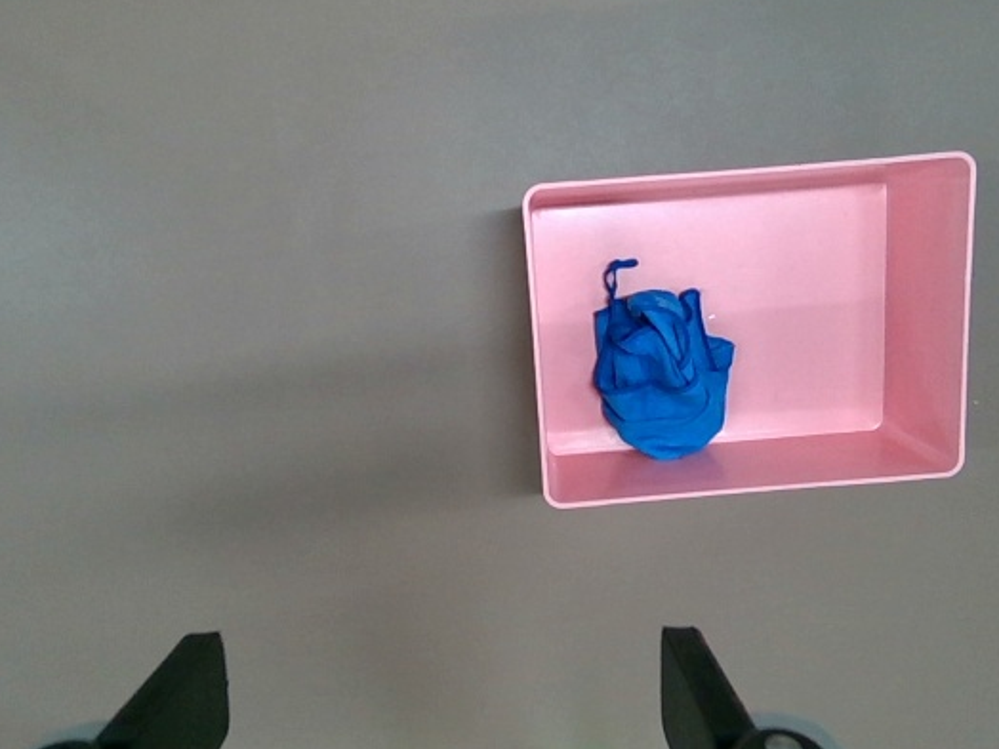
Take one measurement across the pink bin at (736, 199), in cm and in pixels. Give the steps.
True span ≈ 33.1 cm
Opposite edges: (535, 347), (968, 314)
Apparent span = sqrt((968 - 535)^2 + (347 - 314)^2) = 434 px
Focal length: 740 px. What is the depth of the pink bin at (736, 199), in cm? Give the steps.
Depth = focal length * true span / apparent span = 740 * 33.1 / 434 = 56.4 cm
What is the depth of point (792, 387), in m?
0.641
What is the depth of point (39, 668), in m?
0.694
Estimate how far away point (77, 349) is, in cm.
63.4
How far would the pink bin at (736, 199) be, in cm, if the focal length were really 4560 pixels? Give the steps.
Depth = focal length * true span / apparent span = 4560 * 33.1 / 434 = 347.8 cm
